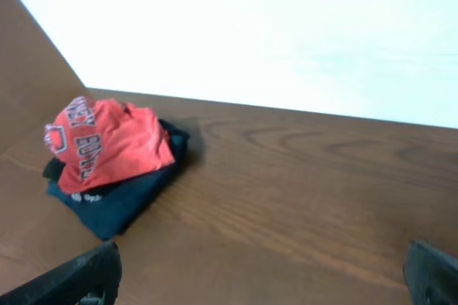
The red garment — how wide is it in reality? About 196mm.
In this picture, how far from the camera is the red garment? About 562mm.
